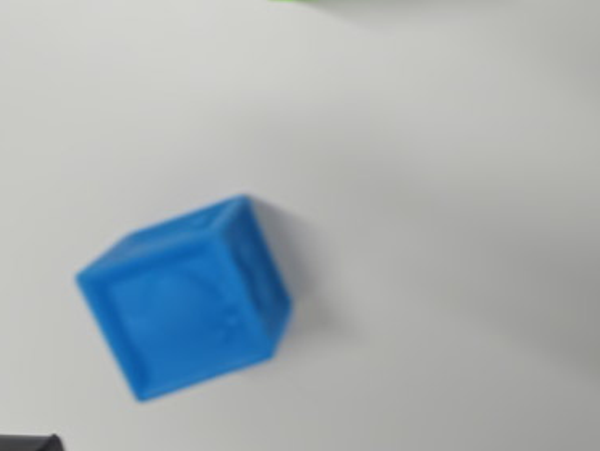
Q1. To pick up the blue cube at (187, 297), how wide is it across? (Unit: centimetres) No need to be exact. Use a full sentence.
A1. The blue cube at (187, 297) is roughly 7 centimetres across.

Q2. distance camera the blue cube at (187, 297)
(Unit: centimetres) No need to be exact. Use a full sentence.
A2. Along the camera's viewing axis, the blue cube at (187, 297) is 29 centimetres out.

